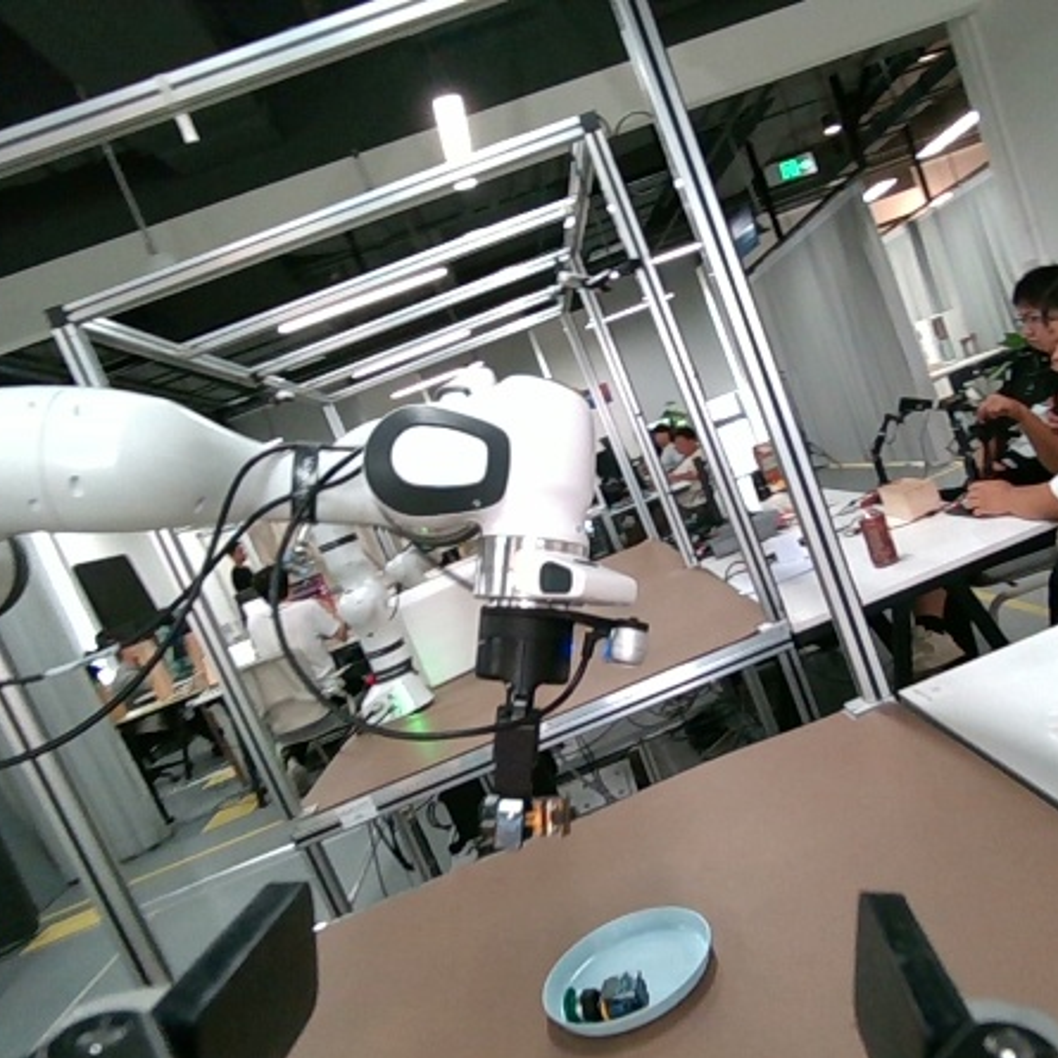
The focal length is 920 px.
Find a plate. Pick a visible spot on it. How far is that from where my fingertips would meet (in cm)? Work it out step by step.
Where the fingertips would meet: pixel (594, 909), depth ≈ 16.4 cm
Plate: pixel (662, 945), depth ≈ 97.7 cm
Forward = object depth − fingertip depth = 97.7 − 16.4 = 81.3 cm
Right of the fingertips ≈ 1.9 cm
Down from the fingertips ≈ 33.5 cm
Straight-line distance = √(forward² + right² + down²) = √(81.3² + 1.9² + 33.5²) = 88.0 cm
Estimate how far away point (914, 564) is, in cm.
229.9
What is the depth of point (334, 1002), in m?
1.146
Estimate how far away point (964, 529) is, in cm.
247.8
